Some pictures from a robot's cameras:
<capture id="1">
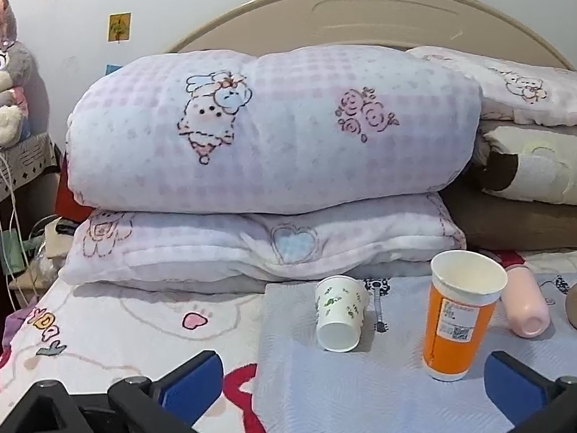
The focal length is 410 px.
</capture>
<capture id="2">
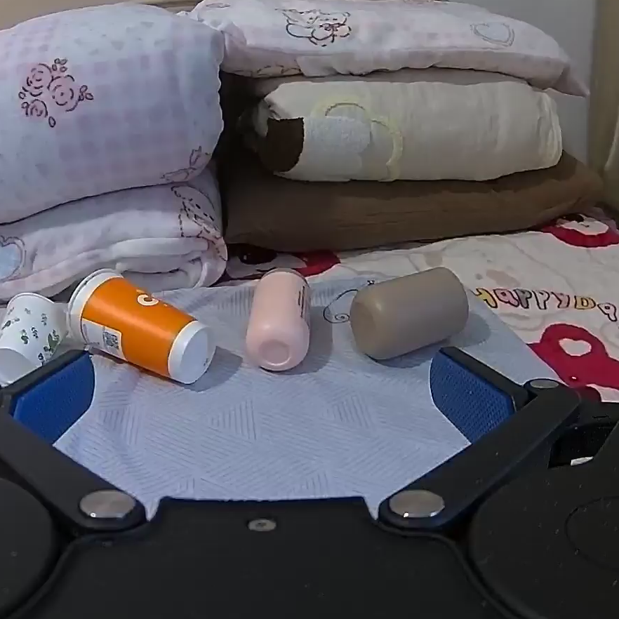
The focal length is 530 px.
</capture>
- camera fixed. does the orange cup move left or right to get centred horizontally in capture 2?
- right
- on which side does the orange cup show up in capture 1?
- right
